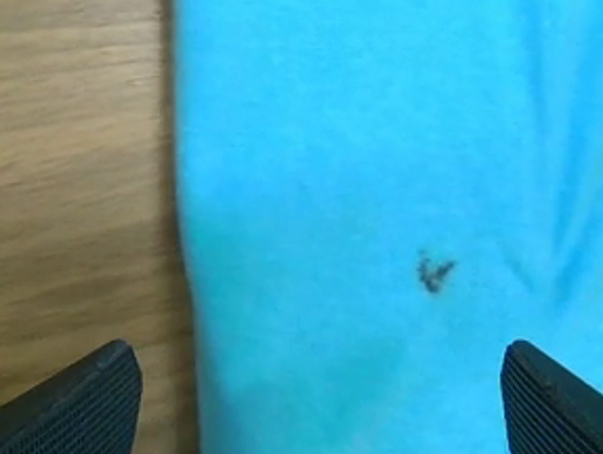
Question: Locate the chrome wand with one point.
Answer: not found

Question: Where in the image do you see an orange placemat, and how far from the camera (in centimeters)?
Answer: no orange placemat in view

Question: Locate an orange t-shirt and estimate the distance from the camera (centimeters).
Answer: not found

Question: Give a pixel on a turquoise t-shirt, and its distance along the optical axis in centimeters.
Answer: (x=471, y=125), 22.9 cm

